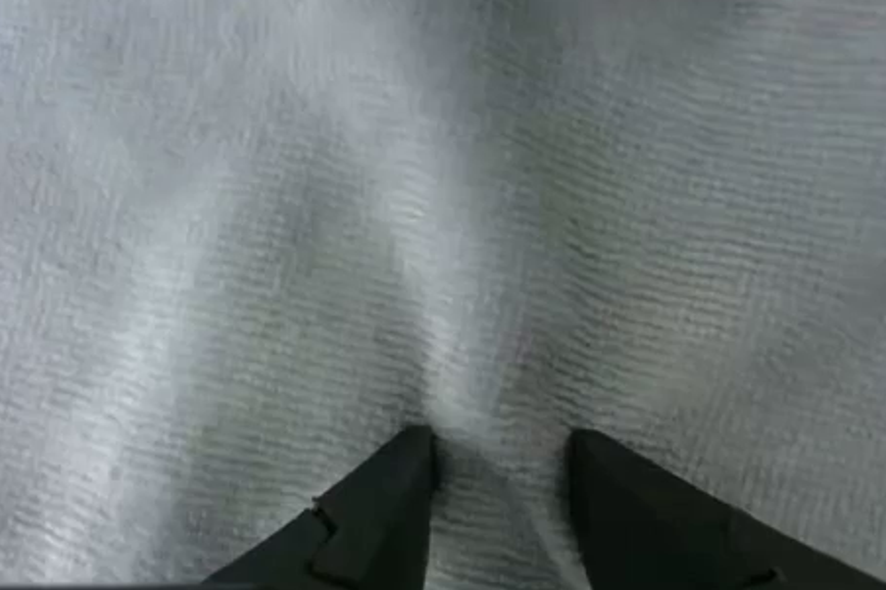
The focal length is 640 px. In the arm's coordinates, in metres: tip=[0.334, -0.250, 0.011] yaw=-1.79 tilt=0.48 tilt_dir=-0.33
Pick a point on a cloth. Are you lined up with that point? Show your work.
Cloth: pixel (244, 224)
Where the gripper would land: (501, 456)
Error right in the picture ≈ -0.044 m
Error up in the picture ≈ 0.038 m
Picture right, in the arm's axes = (cos(yaw), sin(yaw)) = (cos(-1.79), sin(-1.79)) = (-0.217, -0.976)
Picture up, in the arm's axes = (-sin(yaw), cos(yaw)) = (0.976, -0.217)
Move = error right × picture right + error up × picture up = -0.044 × (-0.217, -0.976) + 0.038 × (0.976, -0.217) = (0.047, 0.035) m
New position = tip + move = (0.334, -0.250) + (0.047, 0.035) = (0.381, -0.215) m
Distance to move = √(0.047² + 0.035²) = 0.059 m
Lined up (within 0.02 m)? 0.059 ≥ 0.02, so no
